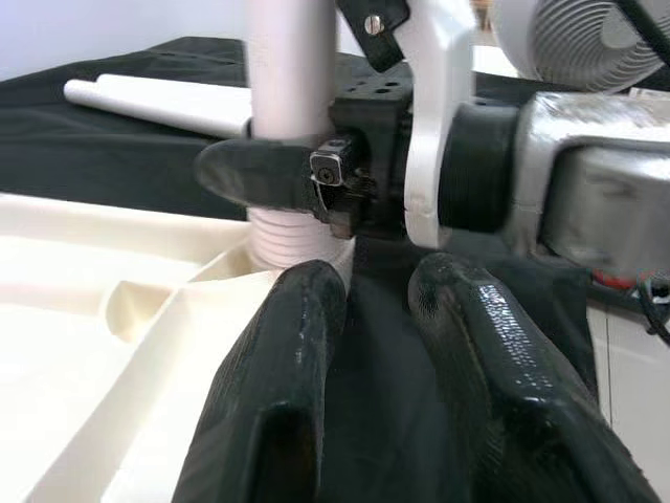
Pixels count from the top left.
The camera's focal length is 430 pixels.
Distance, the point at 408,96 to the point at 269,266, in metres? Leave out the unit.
0.100
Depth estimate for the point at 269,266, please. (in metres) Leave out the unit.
0.201
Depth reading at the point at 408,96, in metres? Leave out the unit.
0.143
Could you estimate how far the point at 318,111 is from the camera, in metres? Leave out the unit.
0.158
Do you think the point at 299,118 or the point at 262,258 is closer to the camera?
point at 299,118
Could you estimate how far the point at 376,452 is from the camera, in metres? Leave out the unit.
0.165
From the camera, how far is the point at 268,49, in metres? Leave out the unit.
0.151
